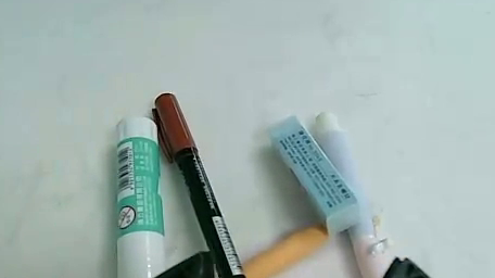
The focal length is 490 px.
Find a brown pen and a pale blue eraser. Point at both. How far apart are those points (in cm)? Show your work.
Brown pen: pixel (208, 222), depth ≈ 19.3 cm
Pale blue eraser: pixel (315, 173), depth ≈ 19.9 cm
Gap in the image plane ≈ 4.7 cm
Depth gap = 19.9 - 19.3 = 0.6 cm
Straight-line distance = √(gap in the image plane² + depth gap²) = √(4.7² + 0.6²) = 4.7 cm
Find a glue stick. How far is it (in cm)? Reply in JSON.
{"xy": [140, 202], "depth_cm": 19.6}
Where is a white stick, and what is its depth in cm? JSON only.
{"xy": [344, 162], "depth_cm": 21.1}
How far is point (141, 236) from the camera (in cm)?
19.0
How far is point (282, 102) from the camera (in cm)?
24.2
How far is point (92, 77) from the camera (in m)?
0.25
